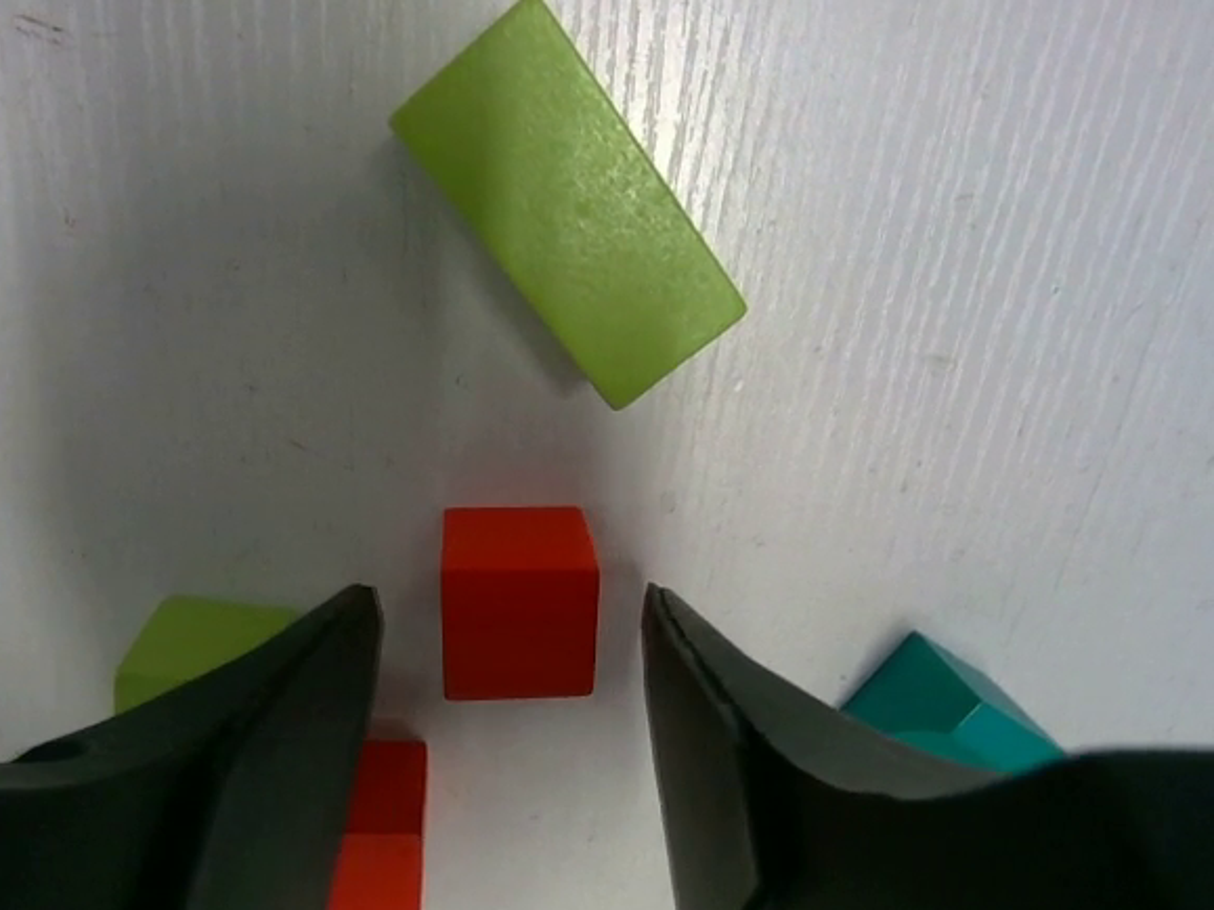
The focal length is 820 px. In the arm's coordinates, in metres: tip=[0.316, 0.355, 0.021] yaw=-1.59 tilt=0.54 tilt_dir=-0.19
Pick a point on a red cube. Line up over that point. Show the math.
Red cube: pixel (516, 567)
Spot straight below the gripper: (508, 607)
Error right in the image: about 0.000 m
Error up in the image: about 0.015 m
Image right, in the arm's axes = (cos(yaw), sin(yaw)) = (cos(-1.59), sin(-1.59)) = (-0.019, -1.000)
Image up, in the arm's axes = (-sin(yaw), cos(yaw)) = (1.000, -0.019)
Move = error right * image right + error up * image up = 0.000 * (-0.019, -1.000) + 0.015 * (1.000, -0.019) = (0.015, 0.000) m
Target = tip + move = (0.316, 0.355) + (0.015, 0.000) = (0.331, 0.355) m
Distance to move = sqrt(0.015^2 + 0.000^2) = 0.015 m
Lined up before moving (within 0.02 m)? 0.015 < 0.02, so yes
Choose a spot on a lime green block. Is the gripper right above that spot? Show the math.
Lime green block: pixel (516, 131)
Spot straight below the gripper: (508, 607)
Error right in the image: about 0.000 m
Error up in the image: about 0.077 m
Image right, in the arm's axes = (cos(yaw), sin(yaw)) = (cos(-1.59), sin(-1.59)) = (-0.019, -1.000)
Image up, in the arm's axes = (-sin(yaw), cos(yaw)) = (1.000, -0.019)
Move = error right * image right + error up * image up = 0.000 * (-0.019, -1.000) + 0.077 * (1.000, -0.019) = (0.077, -0.001) m
Target = tip + move = (0.316, 0.355) + (0.077, -0.001) = (0.393, 0.354) m
Distance to move = sqrt(0.077^2 + (-0.001)^2) = 0.077 m
Lined up (within 0.02 m)? 0.077 >= 0.02, so no
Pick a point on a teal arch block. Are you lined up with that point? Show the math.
Teal arch block: pixel (927, 697)
Spot straight below the gripper: (508, 607)
Error right in the image: about 0.080 m
Error up in the image: about -0.018 m
Image right, in the arm's axes = (cos(yaw), sin(yaw)) = (cos(-1.59), sin(-1.59)) = (-0.019, -1.000)
Image up, in the arm's axes = (-sin(yaw), cos(yaw)) = (1.000, -0.019)
Move = error right * image right + error up * image up = 0.080 * (-0.019, -1.000) + (-0.018) * (1.000, -0.019) = (-0.020, -0.080) m
Target = tip + move = (0.316, 0.355) + (-0.020, -0.080) = (0.296, 0.275) m
Distance to move = sqrt((-0.020)^2 + (-0.080)^2) = 0.082 m
Lined up (within 0.02 m)? 0.082 >= 0.02, so no
